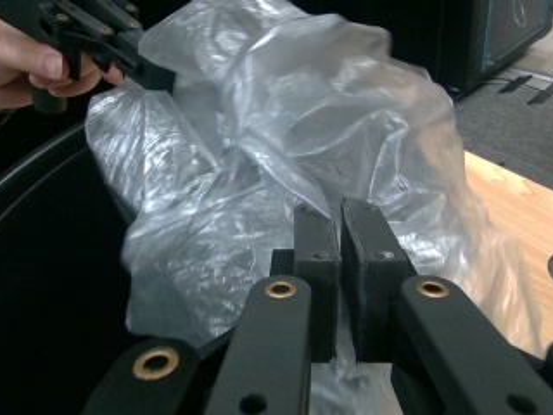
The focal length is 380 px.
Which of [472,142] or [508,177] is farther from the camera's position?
[472,142]

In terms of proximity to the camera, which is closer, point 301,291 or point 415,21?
point 301,291

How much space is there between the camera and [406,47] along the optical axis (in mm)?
1536

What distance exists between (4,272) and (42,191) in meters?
0.054

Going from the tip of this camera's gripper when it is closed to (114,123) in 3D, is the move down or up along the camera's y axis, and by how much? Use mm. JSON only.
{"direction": "up", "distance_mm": 55}

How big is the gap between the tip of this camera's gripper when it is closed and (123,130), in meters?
0.156

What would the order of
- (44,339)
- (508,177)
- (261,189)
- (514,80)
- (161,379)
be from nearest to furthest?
(161,379), (261,189), (44,339), (508,177), (514,80)

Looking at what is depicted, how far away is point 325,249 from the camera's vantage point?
0.280 feet

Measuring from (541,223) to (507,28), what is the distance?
1.491 meters

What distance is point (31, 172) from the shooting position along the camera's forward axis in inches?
9.77

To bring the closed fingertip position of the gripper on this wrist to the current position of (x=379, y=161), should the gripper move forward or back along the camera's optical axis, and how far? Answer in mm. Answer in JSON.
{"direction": "forward", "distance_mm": 34}

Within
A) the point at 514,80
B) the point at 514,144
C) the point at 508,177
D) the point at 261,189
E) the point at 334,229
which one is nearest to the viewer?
the point at 334,229

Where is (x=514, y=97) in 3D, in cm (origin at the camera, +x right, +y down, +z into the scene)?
(100.5, -46.5, 150.9)

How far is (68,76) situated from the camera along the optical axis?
267 millimetres

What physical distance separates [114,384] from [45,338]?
0.848ft

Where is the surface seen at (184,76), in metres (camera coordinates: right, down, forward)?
(-0.052, -0.074, 0.216)

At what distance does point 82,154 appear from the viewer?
0.262 metres

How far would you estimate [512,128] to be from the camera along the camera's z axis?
1.398 m

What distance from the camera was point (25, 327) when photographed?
0.253 metres

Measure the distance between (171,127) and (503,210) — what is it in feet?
1.298

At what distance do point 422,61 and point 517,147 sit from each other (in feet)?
1.731

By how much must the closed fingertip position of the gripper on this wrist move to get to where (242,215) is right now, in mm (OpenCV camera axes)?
(-30, -3, 45)

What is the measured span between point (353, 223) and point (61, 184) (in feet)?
0.765

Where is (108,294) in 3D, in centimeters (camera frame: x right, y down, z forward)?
(-13.0, 6.8, 30.1)

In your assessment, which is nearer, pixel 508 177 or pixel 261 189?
pixel 261 189

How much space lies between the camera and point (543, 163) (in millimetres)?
1249

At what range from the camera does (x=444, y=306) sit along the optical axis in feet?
0.211
